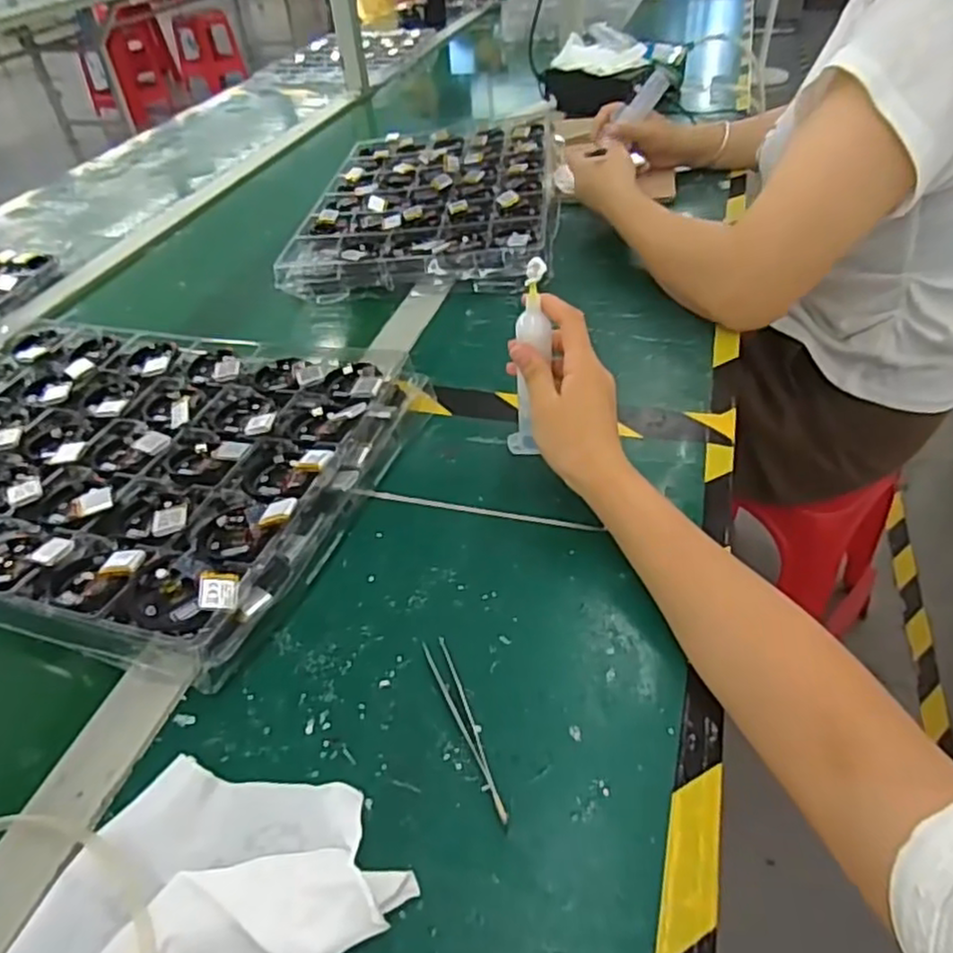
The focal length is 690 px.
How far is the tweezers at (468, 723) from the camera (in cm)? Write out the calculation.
Opposite edges: (430, 648), (501, 825)
Actual span across the view ≈ 10.4 cm
Apparent span = √((501 - 430)² + (825 - 648)²) = 191 px
Depth = focal length × actual span / apparent span = 690 × 10.4 / 191 = 37.6 cm
